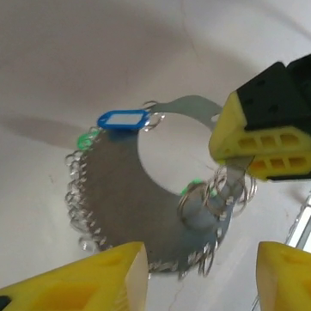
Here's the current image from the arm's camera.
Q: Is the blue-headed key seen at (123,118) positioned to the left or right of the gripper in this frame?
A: left
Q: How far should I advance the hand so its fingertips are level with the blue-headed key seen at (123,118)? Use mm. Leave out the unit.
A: 177
